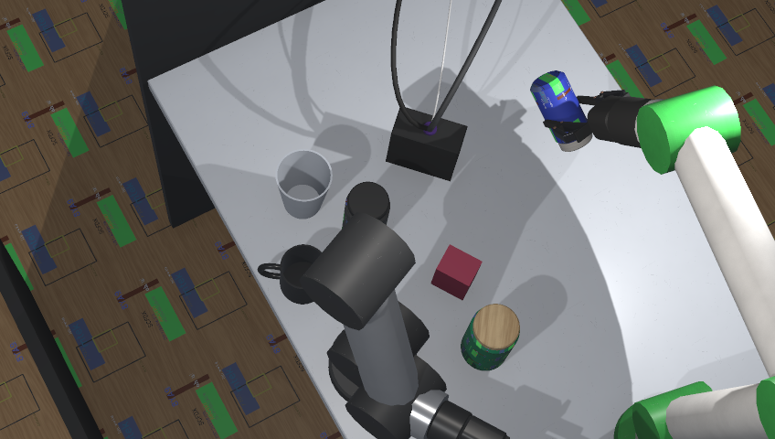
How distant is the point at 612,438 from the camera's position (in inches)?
81.48

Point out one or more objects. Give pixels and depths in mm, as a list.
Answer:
- mug (292, 272): 2121 mm

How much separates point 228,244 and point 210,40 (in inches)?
30.30

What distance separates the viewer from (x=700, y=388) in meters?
1.92

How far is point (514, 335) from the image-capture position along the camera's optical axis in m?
1.98

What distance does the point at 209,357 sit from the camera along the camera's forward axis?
2.80 m

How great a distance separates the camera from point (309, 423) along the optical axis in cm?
276.6

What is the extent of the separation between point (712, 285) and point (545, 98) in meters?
0.46

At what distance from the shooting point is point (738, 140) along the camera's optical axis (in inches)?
68.65

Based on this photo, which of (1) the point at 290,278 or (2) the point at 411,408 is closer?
(2) the point at 411,408

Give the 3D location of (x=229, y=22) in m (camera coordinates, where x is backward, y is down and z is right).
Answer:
(-2.200, -0.338, -0.271)

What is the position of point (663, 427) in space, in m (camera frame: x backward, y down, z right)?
(-1.882, 0.305, 0.406)

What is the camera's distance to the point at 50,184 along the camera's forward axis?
2.91 meters

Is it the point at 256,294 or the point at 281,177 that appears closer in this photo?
the point at 281,177

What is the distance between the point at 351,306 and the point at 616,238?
0.69 meters

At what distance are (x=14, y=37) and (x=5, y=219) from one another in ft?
1.50

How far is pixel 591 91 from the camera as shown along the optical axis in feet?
7.52

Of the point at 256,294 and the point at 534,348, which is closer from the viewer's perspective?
the point at 534,348
